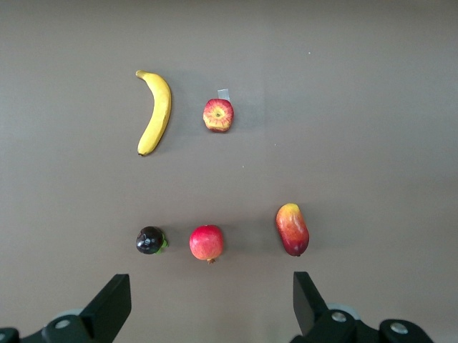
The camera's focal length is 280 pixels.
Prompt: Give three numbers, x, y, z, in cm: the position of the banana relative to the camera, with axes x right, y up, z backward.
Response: (-15.7, 18.9, -60.9)

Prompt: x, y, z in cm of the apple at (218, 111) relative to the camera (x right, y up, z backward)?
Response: (-2.6, 13.2, -57.8)

